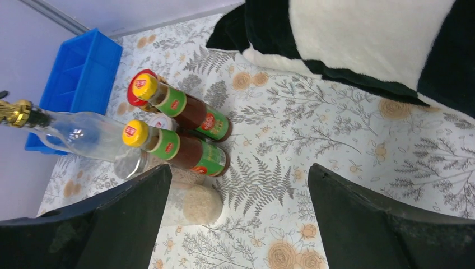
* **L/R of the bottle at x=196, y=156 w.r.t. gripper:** left
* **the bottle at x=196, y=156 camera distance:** 36 centimeters
